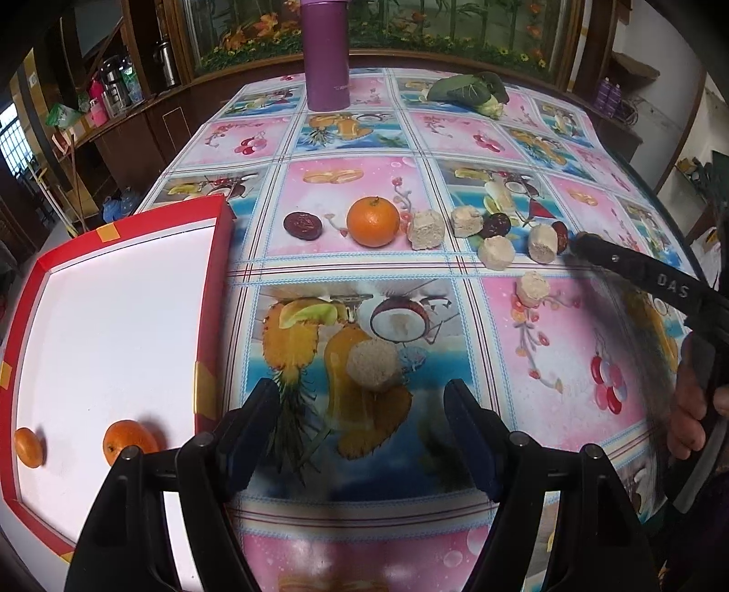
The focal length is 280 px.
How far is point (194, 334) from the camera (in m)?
0.15
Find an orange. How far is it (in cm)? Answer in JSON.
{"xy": [373, 221], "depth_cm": 17.1}
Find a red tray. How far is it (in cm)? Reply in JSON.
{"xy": [213, 283], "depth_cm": 14.7}
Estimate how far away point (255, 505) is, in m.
0.11
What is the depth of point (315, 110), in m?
0.33
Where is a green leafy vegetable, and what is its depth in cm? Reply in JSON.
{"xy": [469, 91], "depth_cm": 32.4}
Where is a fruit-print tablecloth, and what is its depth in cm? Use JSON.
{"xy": [570, 342], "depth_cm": 15.1}
